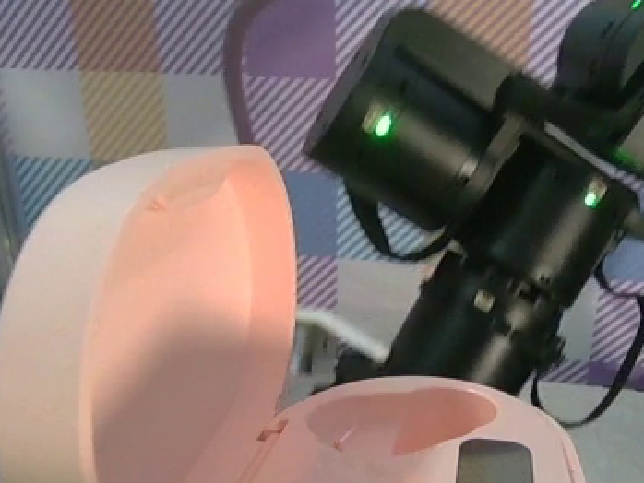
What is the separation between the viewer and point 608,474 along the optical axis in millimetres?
503

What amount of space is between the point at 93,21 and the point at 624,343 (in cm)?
61.1

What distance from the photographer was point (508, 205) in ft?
0.896

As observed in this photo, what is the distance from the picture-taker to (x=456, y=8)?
65.7 cm

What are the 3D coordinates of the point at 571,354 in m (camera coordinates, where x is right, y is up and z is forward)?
(0.253, -0.115, 0.710)

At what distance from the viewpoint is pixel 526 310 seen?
10.56 inches

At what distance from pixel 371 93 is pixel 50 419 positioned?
0.201 m

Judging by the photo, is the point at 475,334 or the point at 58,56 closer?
the point at 475,334

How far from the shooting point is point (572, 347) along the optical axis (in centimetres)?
70.8

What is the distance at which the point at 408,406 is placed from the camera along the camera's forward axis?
0.102 m

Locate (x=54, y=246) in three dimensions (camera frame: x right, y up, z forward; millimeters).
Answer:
(-25, -1, 72)

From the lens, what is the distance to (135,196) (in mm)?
76

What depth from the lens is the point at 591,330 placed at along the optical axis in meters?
0.698

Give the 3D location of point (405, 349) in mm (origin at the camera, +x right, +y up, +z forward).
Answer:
(33, -43, 282)

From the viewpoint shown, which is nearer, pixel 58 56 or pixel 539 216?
pixel 539 216

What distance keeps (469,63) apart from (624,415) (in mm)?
435

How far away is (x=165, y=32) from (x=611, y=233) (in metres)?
0.565

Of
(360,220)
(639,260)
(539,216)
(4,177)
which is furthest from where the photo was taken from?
(4,177)

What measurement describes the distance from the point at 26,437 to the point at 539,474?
5.7cm

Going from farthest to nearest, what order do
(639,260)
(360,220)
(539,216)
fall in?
1. (639,260)
2. (360,220)
3. (539,216)

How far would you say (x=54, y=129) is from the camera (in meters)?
0.799

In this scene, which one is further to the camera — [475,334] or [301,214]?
[301,214]
